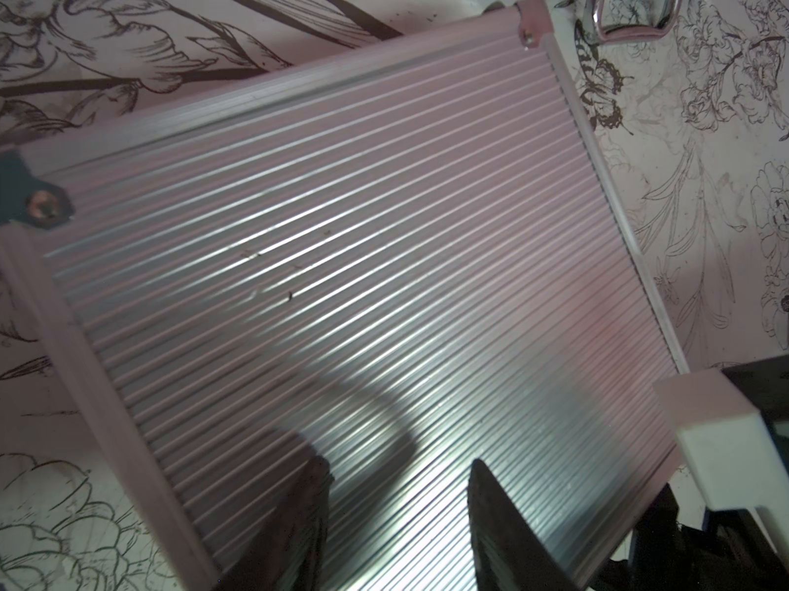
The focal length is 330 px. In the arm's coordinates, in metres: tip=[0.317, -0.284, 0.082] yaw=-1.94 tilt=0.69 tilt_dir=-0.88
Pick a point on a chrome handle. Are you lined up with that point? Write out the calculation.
Chrome handle: pixel (623, 33)
Going straight down, the gripper lands at: (391, 468)
Gap right in the picture ≈ 0.200 m
Gap up in the picture ≈ 0.243 m
Picture right, in the arm's axes = (cos(yaw), sin(yaw)) = (cos(-1.94), sin(-1.94)) = (-0.361, -0.933)
Picture up, in the arm's axes = (-sin(yaw), cos(yaw)) = (0.933, -0.361)
Move = gap right * picture right + gap up * picture up = 0.200 * (-0.361, -0.933) + 0.243 * (0.933, -0.361) = (0.155, -0.274) m
Goal = tip + move = (0.317, -0.284) + (0.155, -0.274) = (0.472, -0.558) m
Distance to move = sqrt(0.155^2 + (-0.274)^2) = 0.315 m
Lined up (within 0.02 m)? 0.315 >= 0.02, so no
